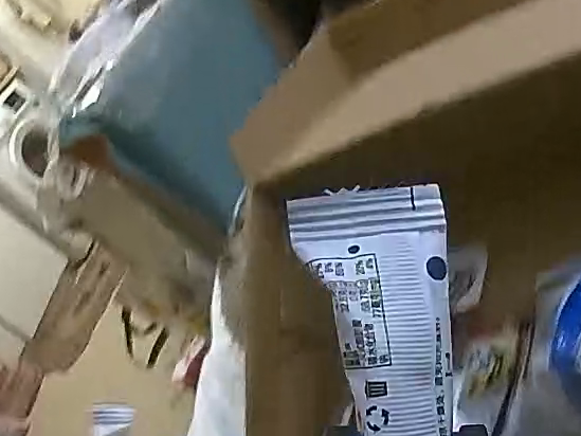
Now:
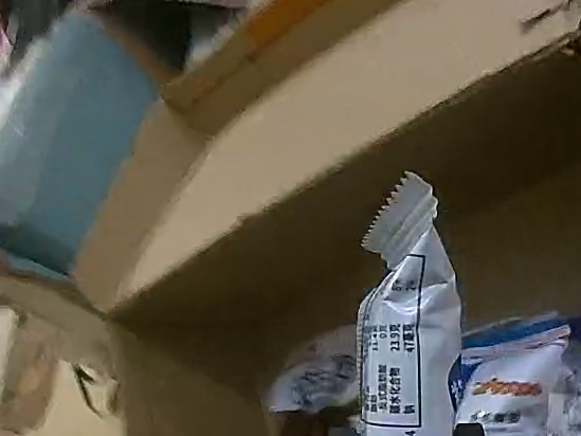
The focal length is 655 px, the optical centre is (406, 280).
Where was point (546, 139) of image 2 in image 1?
out of view
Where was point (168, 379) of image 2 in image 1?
[293, 261]
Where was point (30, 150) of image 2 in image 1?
[160, 71]
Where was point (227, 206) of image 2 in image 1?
[400, 104]
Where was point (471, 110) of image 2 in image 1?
out of view
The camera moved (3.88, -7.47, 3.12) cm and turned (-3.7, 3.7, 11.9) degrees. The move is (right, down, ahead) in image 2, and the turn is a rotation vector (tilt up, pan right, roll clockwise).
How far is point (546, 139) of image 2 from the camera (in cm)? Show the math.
Match in image 1: out of view, so can't triangulate
Depth by eye ≈ 26.4 cm
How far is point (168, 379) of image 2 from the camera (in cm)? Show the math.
Match in image 1: (293, 261)
Lens distortion: too large to triangulate
Depth by eye ≈ 34.7 cm
